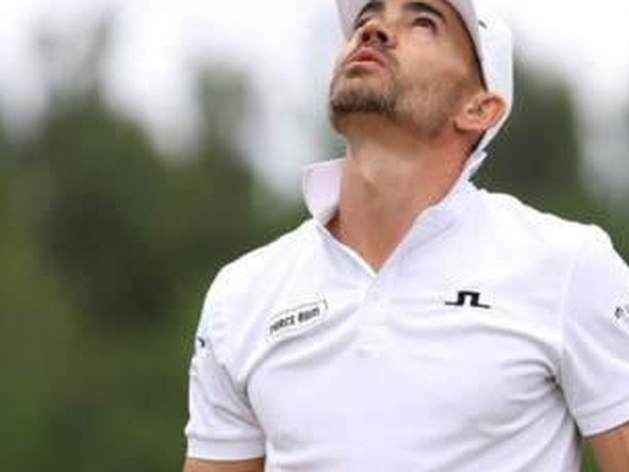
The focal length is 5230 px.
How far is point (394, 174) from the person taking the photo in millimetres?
10101

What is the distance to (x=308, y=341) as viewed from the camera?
1001 centimetres

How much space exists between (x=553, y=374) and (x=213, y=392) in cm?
95

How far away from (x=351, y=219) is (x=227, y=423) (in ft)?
1.64

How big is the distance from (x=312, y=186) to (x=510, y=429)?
1.01m

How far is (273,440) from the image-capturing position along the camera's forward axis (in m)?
10.1

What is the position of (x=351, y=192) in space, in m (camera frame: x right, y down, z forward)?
(0.07, -0.08, 10.26)

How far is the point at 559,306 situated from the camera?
31.8 feet

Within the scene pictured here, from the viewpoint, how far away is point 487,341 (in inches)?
382

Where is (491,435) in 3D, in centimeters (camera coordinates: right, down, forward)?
(33, 37, 967)

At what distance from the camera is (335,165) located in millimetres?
10536

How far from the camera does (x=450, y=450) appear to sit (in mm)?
9638

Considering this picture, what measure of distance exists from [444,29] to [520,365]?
0.87 meters

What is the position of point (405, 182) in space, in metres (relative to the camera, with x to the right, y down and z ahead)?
(0.18, -0.10, 10.10)

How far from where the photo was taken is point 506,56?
34.0 feet

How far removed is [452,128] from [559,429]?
0.70m

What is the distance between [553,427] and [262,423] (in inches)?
24.8

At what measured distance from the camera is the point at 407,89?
32.8 feet
